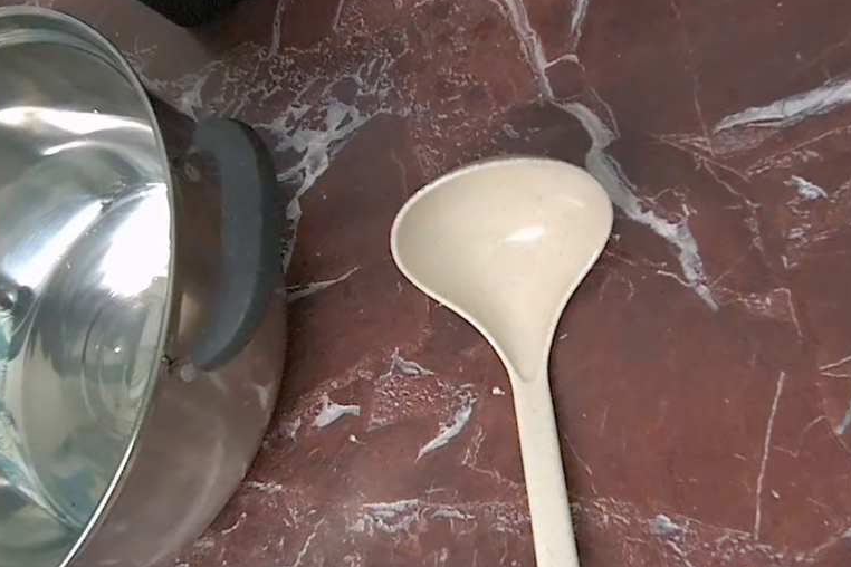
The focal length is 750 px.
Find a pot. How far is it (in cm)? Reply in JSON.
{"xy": [8, 345], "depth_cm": 43.6}
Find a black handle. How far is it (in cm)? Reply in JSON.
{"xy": [246, 285], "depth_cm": 24.9}
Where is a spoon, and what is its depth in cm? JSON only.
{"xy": [499, 233], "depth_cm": 31.6}
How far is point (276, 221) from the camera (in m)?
0.256
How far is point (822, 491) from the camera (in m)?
0.284
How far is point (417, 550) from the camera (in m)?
0.336
